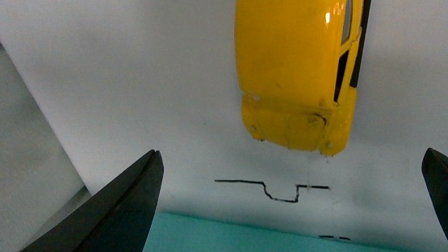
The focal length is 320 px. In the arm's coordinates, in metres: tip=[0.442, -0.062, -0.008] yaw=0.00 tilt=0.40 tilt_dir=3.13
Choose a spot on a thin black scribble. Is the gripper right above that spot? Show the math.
Thin black scribble: at (265, 191)
Going straight down, the gripper lands at: (303, 120)
Error right in the picture ≈ -0.025 m
Error up in the picture ≈ -0.085 m
Picture right, in the arm's axes = (cos(yaw), sin(yaw)) = (cos(0.00), sin(0.00)) = (1.000, 0.000)
Picture up, in the arm's axes = (-sin(yaw), cos(yaw)) = (0.000, 1.000)
Move = error right × picture right + error up × picture up = -0.025 × (1.000, 0.000) + (-0.085) × (0.000, 1.000) = (-0.025, -0.085) m
Goal = tip + move = (0.442, -0.062) + (-0.025, -0.085) = (0.417, -0.147) m
Distance to move = √((-0.025)² + (-0.085)²) = 0.089 m
Lined up (within 0.02 m)? 0.089 ≥ 0.02, so no
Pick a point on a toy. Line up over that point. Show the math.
Toy: at (303, 23)
Going straight down, the gripper lands at: (303, 120)
Error right in the picture ≈ -0.001 m
Error up in the picture ≈ 0.038 m
Picture right, in the arm's axes = (cos(yaw), sin(yaw)) = (cos(0.00), sin(0.00)) = (1.000, 0.000)
Picture up, in the arm's axes = (-sin(yaw), cos(yaw)) = (0.000, 1.000)
Move = error right × picture right + error up × picture up = -0.001 × (1.000, 0.000) + 0.038 × (0.000, 1.000) = (-0.001, 0.038) m
Goal = tip + move = (0.442, -0.062) + (-0.001, 0.038) = (0.441, -0.024) m
Distance to move = √((-0.001)² + 0.038²) = 0.038 m
Lined up already (within 0.02 m)? 0.038 ≥ 0.02, so no
